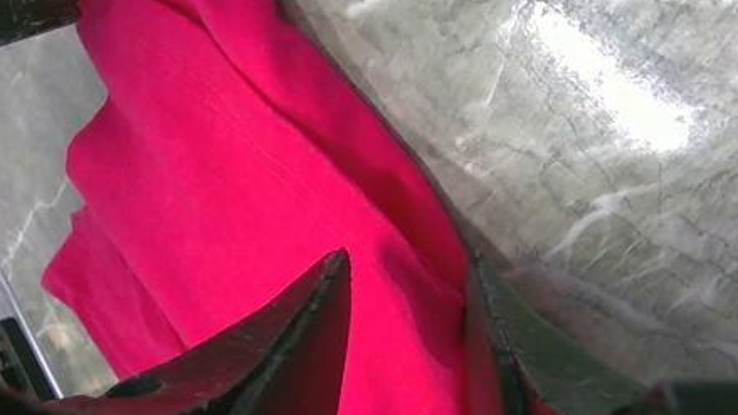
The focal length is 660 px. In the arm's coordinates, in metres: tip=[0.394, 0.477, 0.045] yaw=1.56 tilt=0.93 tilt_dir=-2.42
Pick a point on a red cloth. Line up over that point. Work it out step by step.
Red cloth: at (234, 160)
Where the gripper would land: (450, 251)
Offset right in the picture ~ -0.072 m
Offset up in the picture ~ 0.014 m
Picture right, in the arm's axes = (cos(yaw), sin(yaw)) = (cos(1.56), sin(1.56)) = (0.011, 1.000)
Picture up, in the arm's axes = (-sin(yaw), cos(yaw)) = (-1.000, 0.011)
Move = offset right * picture right + offset up * picture up = -0.072 * (0.011, 1.000) + 0.014 * (-1.000, 0.011) = (-0.015, -0.072) m
Target = tip + move = (0.394, 0.477) + (-0.015, -0.072) = (0.379, 0.405) m
Distance to move = sqrt((-0.015)**2 + (-0.072)**2) = 0.074 m
Lined up before moving (within 0.02 m)? 0.074 >= 0.02, so no
